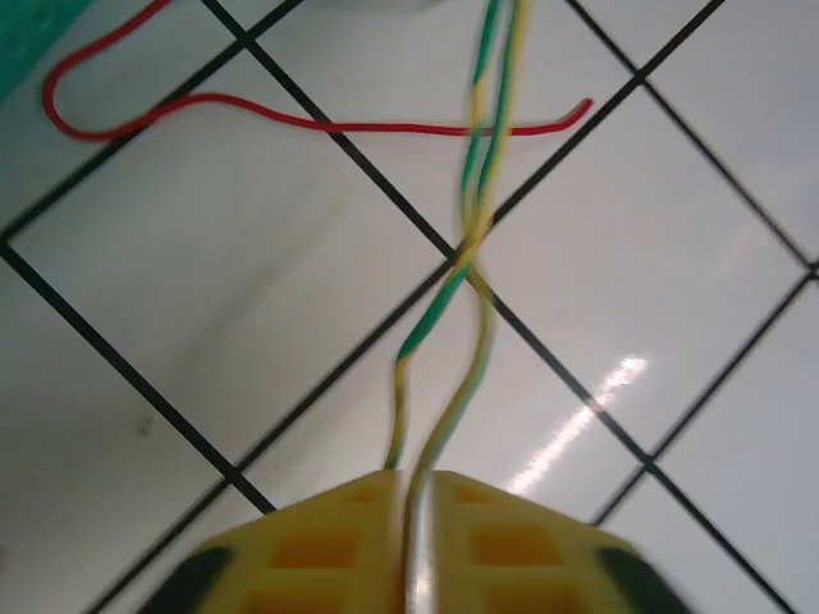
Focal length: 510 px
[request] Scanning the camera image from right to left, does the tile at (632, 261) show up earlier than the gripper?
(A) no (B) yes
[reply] B
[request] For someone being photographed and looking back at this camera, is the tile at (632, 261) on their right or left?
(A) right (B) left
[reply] B
